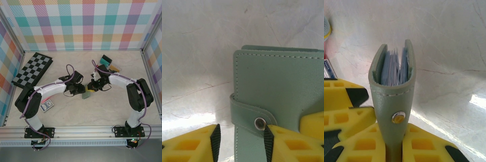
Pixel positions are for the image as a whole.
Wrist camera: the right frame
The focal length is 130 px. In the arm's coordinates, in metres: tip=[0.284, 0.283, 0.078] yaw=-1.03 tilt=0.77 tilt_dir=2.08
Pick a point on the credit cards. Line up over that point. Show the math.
Credit cards: pixel (393, 69)
Spot straight below the gripper: (438, 94)
Gap right in the picture ≈ -0.001 m
Gap up in the picture ≈ 0.045 m
Picture right, in the arm's axes = (cos(yaw), sin(yaw)) = (cos(-1.03), sin(-1.03)) = (0.515, -0.857)
Picture up, in the arm's axes = (-sin(yaw), cos(yaw)) = (0.857, 0.515)
Move = gap right × picture right + gap up × picture up = -0.001 × (0.515, -0.857) + 0.045 × (0.857, 0.515) = (0.038, 0.024) m
New position = tip + move = (0.284, 0.283) + (0.038, 0.024) = (0.322, 0.307) m
Length of the move = √(0.038² + 0.024²) = 0.045 m
Already lined up (within 0.02 m)? 0.045 ≥ 0.02, so no
